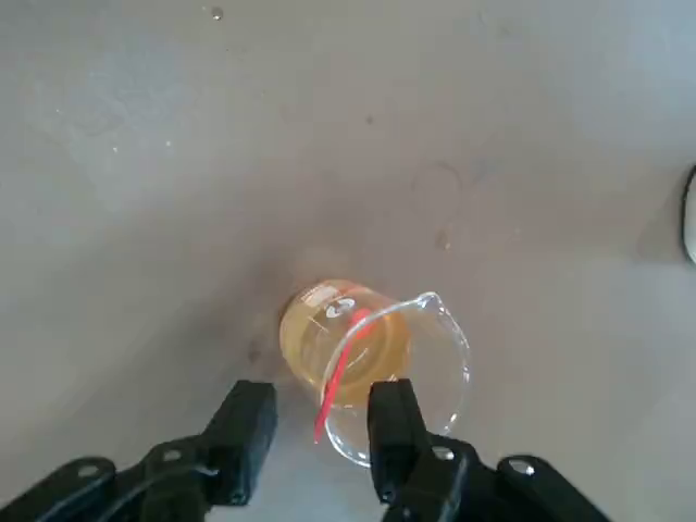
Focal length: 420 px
Report the depth value at the measuring cup at 371,360.
Approx. 26.0 centimeters
please estimate depth for the orange solution at 348,344
Approx. 17.6 centimeters
Depth of the spot at pixel 612,235 from the viewer?
Approx. 36.2 centimeters
Is the spot at pixel 206,89 more than 13 centimeters from where the picture was taken? Reply YES or NO.
YES
Find the distance between the spot at pixel 672,433 and the camera.
Approx. 44.4 centimeters
